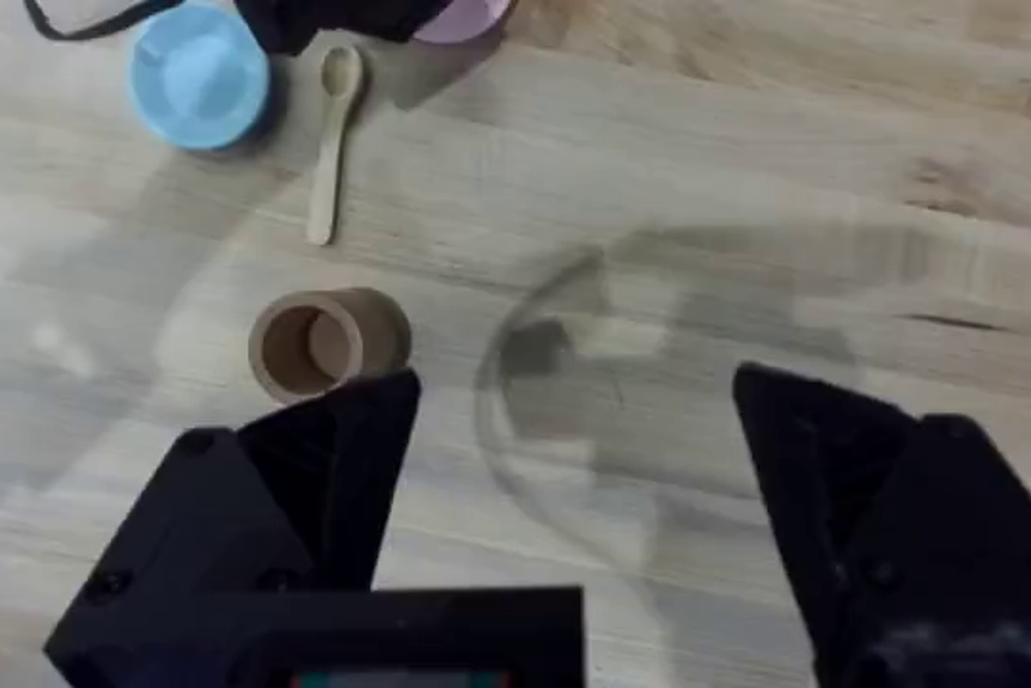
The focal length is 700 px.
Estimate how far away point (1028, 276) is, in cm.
38.1
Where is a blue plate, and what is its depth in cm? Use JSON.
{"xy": [201, 77], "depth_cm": 38.5}
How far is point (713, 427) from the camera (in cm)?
39.4
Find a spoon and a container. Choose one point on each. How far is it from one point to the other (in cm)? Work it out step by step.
Spoon: pixel (329, 148), depth ≈ 38.7 cm
Container: pixel (325, 343), depth ≈ 37.8 cm
Offset in the image plane ≈ 10.8 cm
Depth offset = 38.7 - 37.8 = 0.9 cm
Distance = sqrt(offset in the image plane^2 + depth offset^2) = sqrt(10.8^2 + 0.9^2) = 10.8 cm
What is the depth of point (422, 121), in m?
0.386
